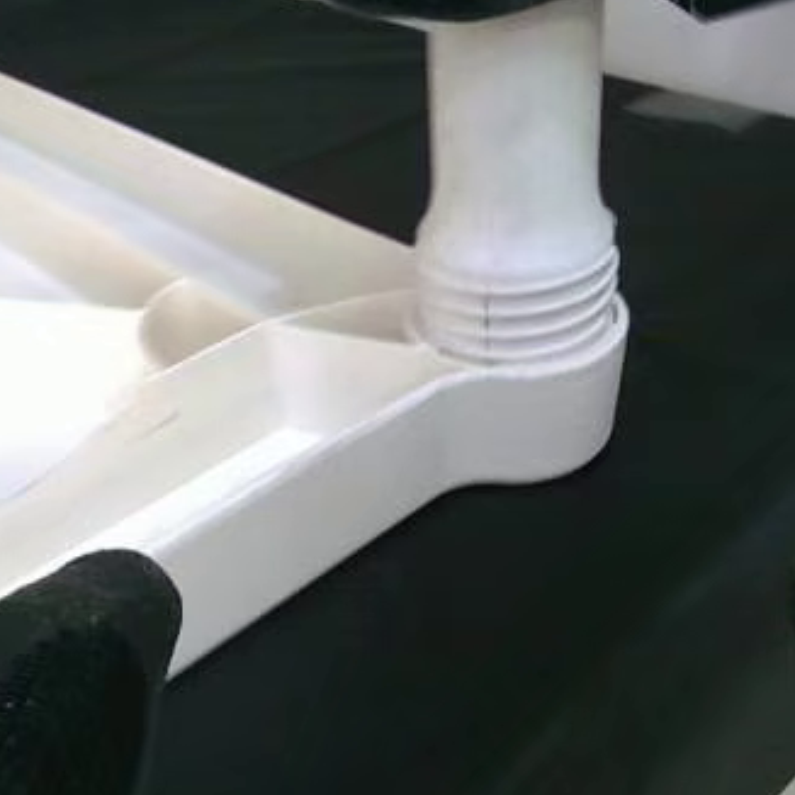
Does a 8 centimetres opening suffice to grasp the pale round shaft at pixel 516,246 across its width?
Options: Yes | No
Yes
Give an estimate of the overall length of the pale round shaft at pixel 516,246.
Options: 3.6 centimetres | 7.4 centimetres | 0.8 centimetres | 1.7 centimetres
7.4 centimetres
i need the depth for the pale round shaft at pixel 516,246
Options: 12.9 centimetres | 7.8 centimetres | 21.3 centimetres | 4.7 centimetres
21.3 centimetres
